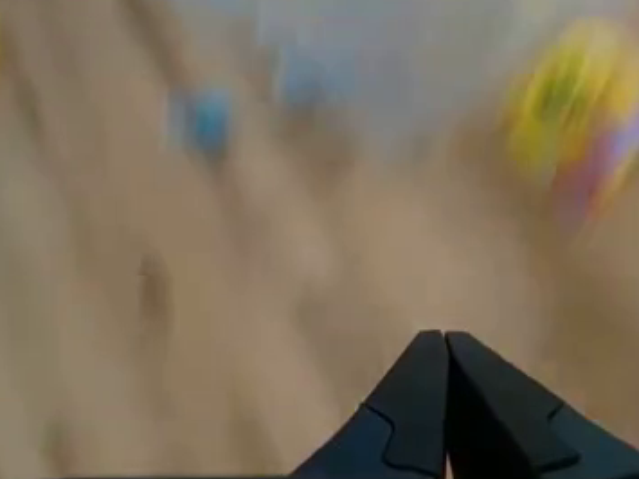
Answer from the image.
In this picture, how far from the camera is the spot at pixel column 65, row 449? [centimeters] Number only.
37.7
i need the depth for the spot at pixel column 233, row 305
[centimeters] Number only.
35.2
The spot at pixel column 495, row 139 or the spot at pixel column 143, row 62: which one is nearer the camera?
spot at pixel column 495, row 139
If I'm looking through this camera, how far away is the spot at pixel column 78, row 429? [centimeters] Number only.
37.6
How far back from the lens is the spot at pixel column 81, row 253? [centimeters] Number only.
40.0
How far do you reckon the spot at pixel column 78, row 429 is from the spot at pixel column 143, row 62? [centimeters] Number only.
23.9
